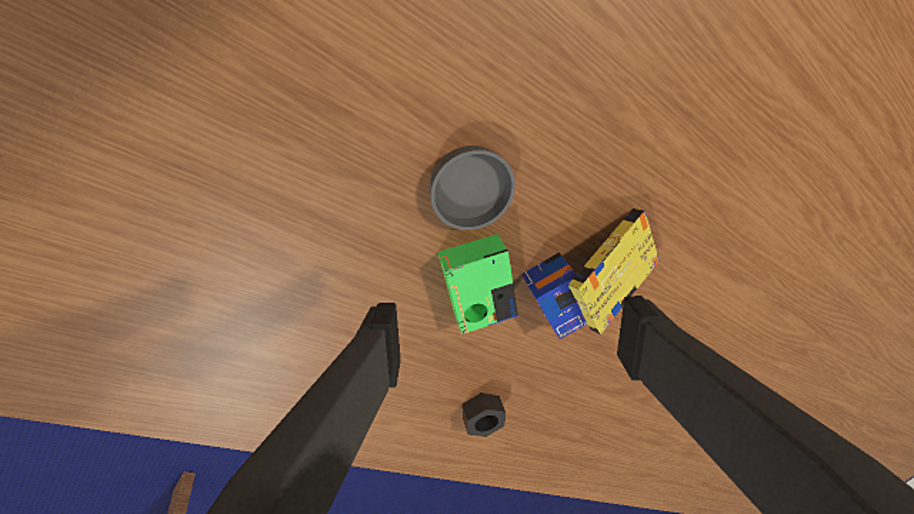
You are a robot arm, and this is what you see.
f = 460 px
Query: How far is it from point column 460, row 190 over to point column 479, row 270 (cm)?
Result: 6.0
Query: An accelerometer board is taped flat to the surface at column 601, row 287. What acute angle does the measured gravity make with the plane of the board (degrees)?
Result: 64
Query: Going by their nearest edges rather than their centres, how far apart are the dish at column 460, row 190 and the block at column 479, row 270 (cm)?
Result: 1.9
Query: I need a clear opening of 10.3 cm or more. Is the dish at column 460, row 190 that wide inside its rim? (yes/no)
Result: No
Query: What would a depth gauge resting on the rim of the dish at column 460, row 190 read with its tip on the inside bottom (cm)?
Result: 1.0
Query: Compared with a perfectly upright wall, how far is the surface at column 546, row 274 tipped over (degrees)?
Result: 0
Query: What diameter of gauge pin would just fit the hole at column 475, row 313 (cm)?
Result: 1.9
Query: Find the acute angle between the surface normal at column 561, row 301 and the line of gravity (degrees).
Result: 0
